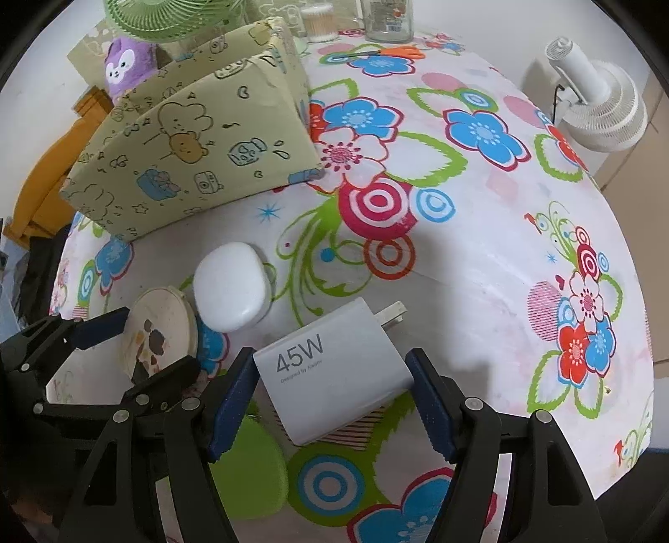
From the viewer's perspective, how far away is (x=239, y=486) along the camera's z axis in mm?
108

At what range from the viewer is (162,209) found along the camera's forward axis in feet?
0.526

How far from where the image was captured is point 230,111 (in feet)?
0.336

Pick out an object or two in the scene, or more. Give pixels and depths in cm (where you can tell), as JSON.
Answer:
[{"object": "table", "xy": [480, 259], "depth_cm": 13.4}, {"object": "white fan", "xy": [598, 104]}, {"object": "green fan", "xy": [167, 18]}]

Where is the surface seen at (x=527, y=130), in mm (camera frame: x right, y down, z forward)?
(191, -153, 163)

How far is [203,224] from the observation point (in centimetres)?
17.7

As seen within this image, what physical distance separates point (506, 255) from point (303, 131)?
0.141 meters

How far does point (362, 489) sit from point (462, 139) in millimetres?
253

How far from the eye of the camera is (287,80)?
102 millimetres

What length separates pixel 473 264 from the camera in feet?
0.439

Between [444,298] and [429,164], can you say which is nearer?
[444,298]

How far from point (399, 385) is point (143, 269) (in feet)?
0.702

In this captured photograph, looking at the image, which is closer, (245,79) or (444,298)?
(245,79)

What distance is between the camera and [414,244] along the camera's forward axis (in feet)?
0.472

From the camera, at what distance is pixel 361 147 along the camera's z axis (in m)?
0.176

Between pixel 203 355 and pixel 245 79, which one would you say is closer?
pixel 245 79

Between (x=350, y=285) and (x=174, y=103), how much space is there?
0.141 m

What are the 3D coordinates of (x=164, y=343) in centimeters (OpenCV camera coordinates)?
(-10.5, 3.6, 13.4)
